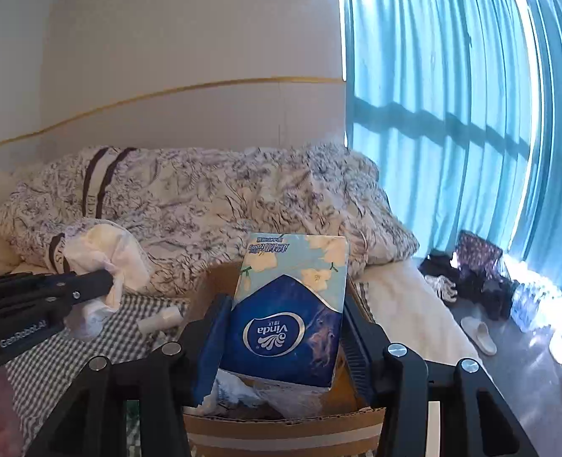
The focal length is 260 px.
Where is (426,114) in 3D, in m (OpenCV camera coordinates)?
(0.818, -0.646, 1.200)

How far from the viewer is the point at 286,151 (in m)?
0.84

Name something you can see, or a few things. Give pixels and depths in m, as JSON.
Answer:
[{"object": "cloth", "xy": [108, 253], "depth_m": 0.163}, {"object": "slipper", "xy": [480, 335], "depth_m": 0.969}, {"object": "blue Vinda tissue pack", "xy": [289, 320], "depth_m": 0.101}]

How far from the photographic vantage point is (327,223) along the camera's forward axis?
0.59 m

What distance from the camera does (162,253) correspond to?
592 millimetres

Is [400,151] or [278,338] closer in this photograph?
[278,338]

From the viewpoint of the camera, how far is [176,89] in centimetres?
113.0

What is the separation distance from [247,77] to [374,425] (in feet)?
4.40

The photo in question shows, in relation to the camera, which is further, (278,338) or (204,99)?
(204,99)

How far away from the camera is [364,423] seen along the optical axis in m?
0.17

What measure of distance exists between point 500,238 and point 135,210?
7.665 ft

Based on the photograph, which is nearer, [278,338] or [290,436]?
[278,338]

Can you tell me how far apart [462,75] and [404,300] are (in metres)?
1.48

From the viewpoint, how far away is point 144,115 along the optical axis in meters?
1.17

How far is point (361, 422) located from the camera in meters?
0.17

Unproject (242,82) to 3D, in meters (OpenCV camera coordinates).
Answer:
(-0.188, -0.720, 1.124)

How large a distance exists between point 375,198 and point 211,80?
0.99 metres

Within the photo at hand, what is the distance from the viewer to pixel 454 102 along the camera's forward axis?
3.790 feet
